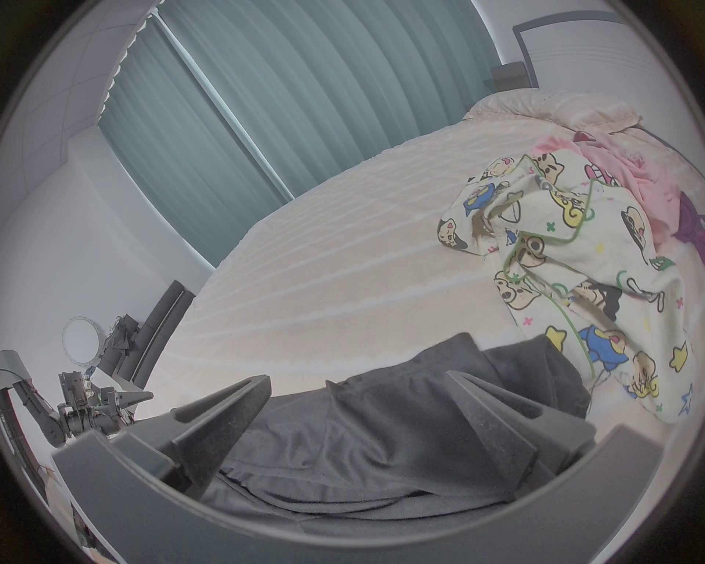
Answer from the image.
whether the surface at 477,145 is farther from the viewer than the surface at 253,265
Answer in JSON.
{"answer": false}
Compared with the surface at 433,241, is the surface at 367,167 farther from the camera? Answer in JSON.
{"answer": true}
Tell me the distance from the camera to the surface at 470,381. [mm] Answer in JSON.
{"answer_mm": 72}
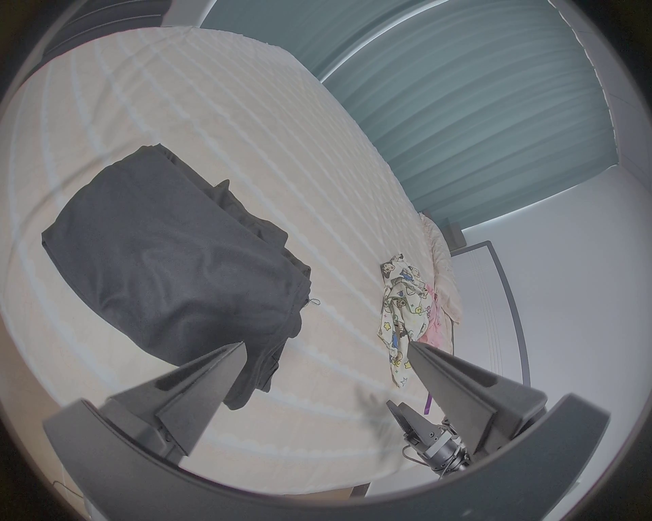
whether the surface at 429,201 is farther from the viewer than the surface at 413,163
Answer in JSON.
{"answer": true}
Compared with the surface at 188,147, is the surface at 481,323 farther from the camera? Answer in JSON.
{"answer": true}
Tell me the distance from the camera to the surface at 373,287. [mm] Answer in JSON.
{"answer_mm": 431}
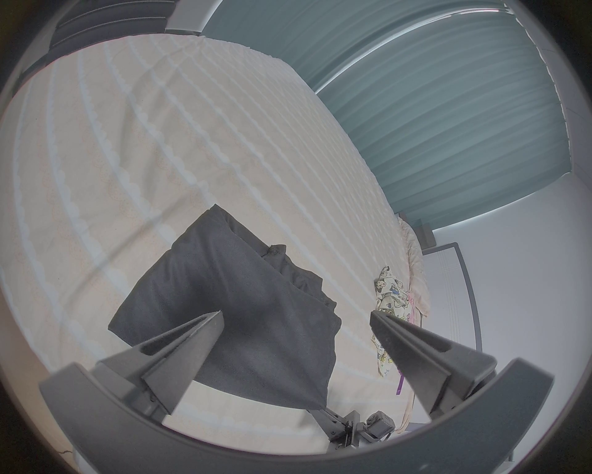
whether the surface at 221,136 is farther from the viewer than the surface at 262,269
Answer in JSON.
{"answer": true}
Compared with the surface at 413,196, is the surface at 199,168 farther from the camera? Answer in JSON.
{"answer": false}
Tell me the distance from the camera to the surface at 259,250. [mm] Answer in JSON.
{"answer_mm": 235}
